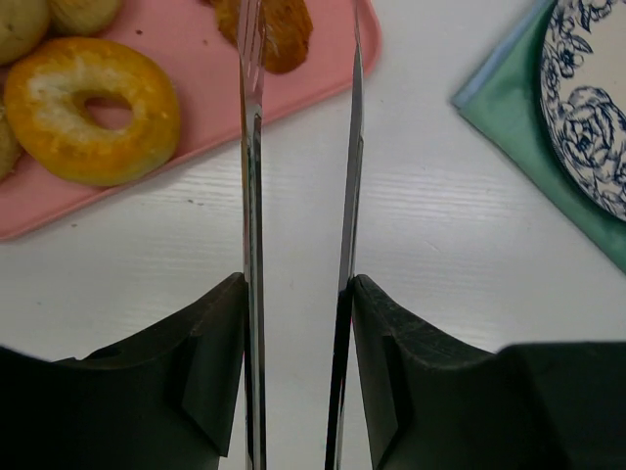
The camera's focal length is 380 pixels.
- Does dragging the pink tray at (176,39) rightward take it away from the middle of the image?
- No
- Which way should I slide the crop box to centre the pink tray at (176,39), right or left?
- Left
